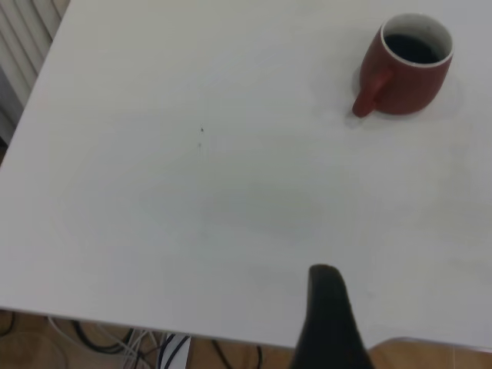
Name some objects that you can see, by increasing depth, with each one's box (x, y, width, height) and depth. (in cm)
red mug: [352, 14, 102, 104], 51.7 cm
white radiator: [0, 0, 70, 143], 69.6 cm
black cable: [71, 321, 63, 33], 130.6 cm

